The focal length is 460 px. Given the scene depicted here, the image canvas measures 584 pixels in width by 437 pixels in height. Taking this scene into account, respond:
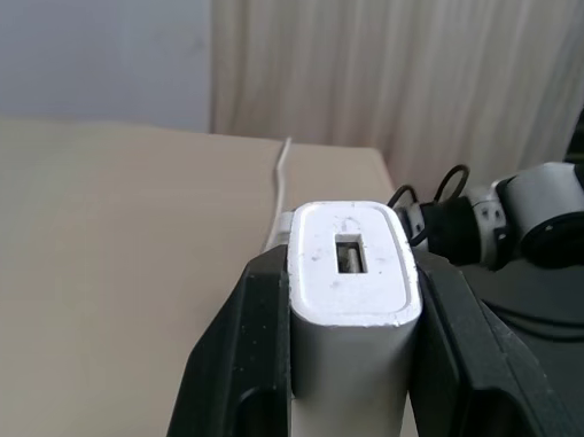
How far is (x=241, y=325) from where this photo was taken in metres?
0.068

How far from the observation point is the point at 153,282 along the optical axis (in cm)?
39.7

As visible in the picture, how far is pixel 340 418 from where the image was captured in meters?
0.081

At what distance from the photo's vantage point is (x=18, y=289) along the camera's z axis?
1.222 feet

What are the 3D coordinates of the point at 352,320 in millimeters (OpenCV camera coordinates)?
(9, 16, 69)

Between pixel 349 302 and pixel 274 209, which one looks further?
pixel 274 209

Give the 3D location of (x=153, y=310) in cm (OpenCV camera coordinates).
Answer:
(-11.2, 7.4, 36.6)

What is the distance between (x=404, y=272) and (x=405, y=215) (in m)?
0.296

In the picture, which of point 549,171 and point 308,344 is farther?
point 549,171

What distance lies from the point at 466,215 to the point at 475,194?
0.020 metres

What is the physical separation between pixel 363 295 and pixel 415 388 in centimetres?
1.9

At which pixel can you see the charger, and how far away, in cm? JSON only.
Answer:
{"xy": [352, 327], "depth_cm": 6.8}

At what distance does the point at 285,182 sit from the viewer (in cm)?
61.9

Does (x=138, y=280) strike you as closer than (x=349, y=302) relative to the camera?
No

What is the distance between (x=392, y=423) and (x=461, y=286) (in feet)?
0.095

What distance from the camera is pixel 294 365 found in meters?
0.077

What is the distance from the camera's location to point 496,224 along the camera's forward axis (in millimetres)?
332

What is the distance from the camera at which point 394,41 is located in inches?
57.87
